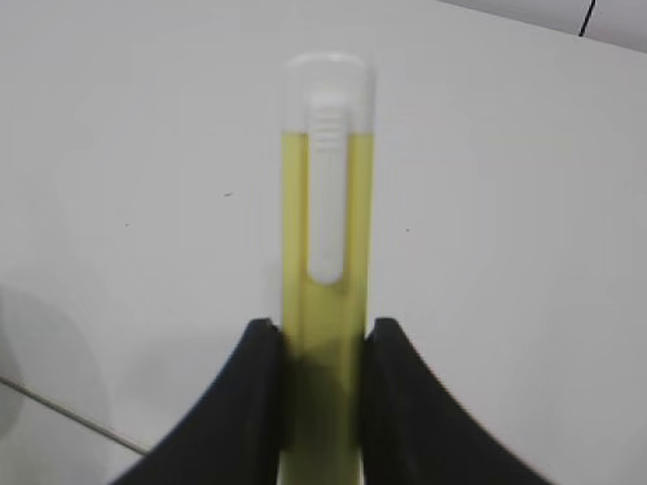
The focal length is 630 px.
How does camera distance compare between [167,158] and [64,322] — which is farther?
[167,158]

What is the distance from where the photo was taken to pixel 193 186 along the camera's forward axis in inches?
16.33

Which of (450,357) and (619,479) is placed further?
(450,357)

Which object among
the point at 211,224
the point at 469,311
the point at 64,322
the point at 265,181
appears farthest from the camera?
the point at 265,181

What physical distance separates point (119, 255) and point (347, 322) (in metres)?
0.284

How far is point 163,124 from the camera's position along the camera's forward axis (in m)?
0.465

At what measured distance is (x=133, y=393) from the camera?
0.300 metres

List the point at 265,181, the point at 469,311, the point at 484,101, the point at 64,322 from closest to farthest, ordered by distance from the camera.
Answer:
the point at 64,322 → the point at 469,311 → the point at 265,181 → the point at 484,101

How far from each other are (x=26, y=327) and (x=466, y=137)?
0.335 m

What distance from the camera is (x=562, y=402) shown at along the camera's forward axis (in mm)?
319

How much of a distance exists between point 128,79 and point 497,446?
0.491 meters

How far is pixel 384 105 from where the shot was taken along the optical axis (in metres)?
0.518

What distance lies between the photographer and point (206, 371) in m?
0.312

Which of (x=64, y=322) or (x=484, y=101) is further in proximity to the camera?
(x=484, y=101)

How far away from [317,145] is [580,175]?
1.373ft

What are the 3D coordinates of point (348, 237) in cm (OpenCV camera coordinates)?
(0.4, -0.1, 10.3)

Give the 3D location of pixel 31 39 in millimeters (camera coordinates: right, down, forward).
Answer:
(-252, -175, 543)

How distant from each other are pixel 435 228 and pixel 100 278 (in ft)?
0.670

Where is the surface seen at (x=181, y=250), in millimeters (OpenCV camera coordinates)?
(-82, 4, 371)

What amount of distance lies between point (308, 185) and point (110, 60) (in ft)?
1.595

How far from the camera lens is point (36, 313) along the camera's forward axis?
329 mm

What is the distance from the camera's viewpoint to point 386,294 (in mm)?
361

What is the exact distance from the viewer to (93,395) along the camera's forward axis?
29.8 centimetres
